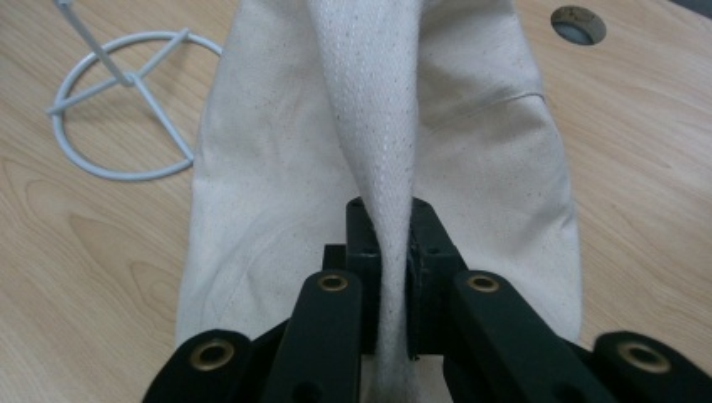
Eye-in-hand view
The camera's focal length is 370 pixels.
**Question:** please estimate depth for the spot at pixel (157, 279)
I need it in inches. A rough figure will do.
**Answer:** 9 in.

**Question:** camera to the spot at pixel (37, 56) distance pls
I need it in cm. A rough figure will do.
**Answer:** 29 cm from the camera.

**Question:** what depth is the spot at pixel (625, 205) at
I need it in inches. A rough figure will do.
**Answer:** Looks like 10 in.

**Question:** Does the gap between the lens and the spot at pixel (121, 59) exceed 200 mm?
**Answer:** yes

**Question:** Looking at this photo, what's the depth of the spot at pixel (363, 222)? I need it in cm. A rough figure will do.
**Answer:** The depth is 10 cm.

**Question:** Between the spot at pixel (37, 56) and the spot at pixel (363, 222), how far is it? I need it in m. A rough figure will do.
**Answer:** ~0.34 m

